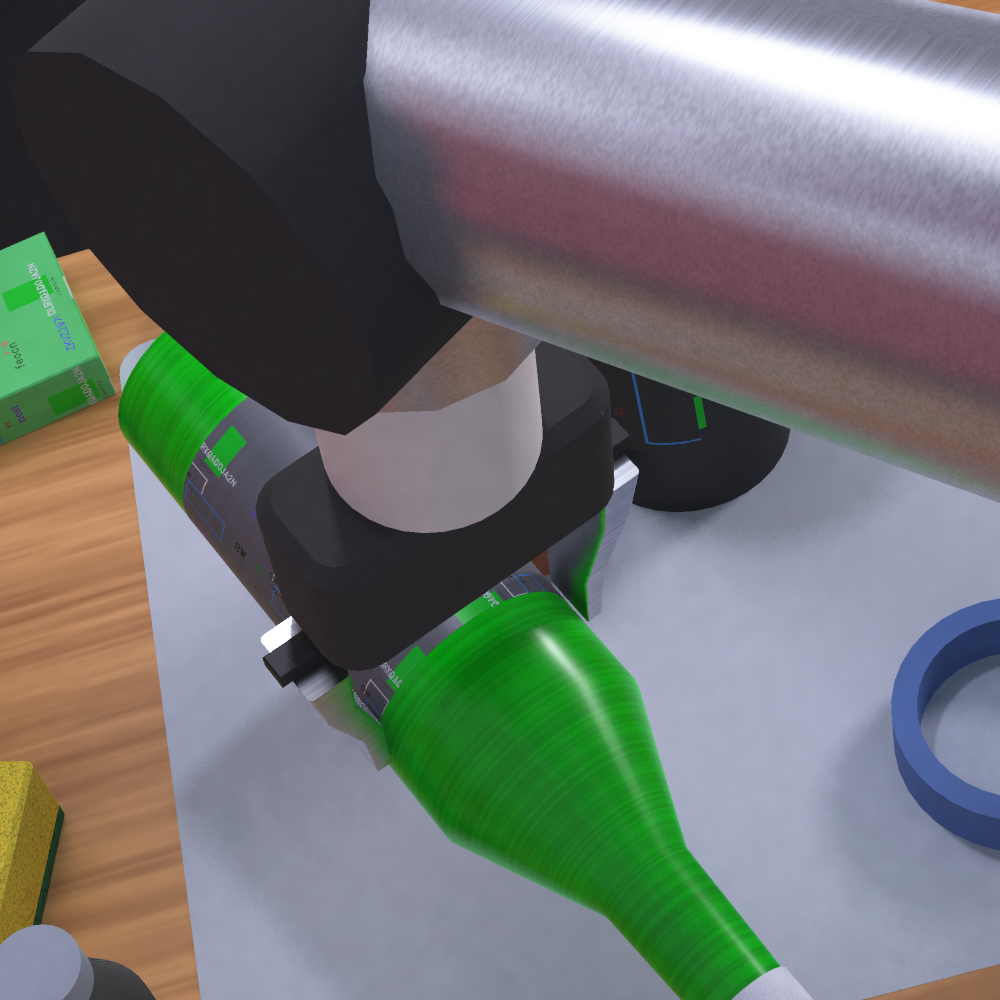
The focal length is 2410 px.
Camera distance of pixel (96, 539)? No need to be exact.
1027 millimetres, roughly.
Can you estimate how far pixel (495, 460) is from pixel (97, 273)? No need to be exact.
That's roughly 561 millimetres.
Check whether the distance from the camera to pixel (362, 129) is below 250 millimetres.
Nope
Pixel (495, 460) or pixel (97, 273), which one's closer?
Pixel (495, 460) is in front.
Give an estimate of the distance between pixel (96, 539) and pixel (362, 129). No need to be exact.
599 millimetres
